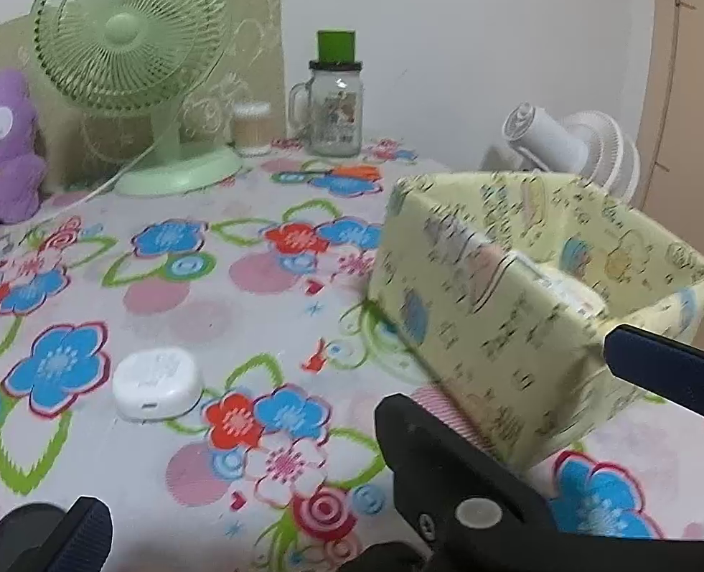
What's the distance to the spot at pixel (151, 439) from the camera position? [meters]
0.206

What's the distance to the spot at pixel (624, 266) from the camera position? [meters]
0.301

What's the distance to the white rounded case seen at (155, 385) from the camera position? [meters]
0.214

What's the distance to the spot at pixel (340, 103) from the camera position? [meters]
0.571

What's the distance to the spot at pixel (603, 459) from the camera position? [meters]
0.215

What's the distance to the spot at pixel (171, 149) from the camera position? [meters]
0.521

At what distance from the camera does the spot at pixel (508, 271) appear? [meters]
0.184

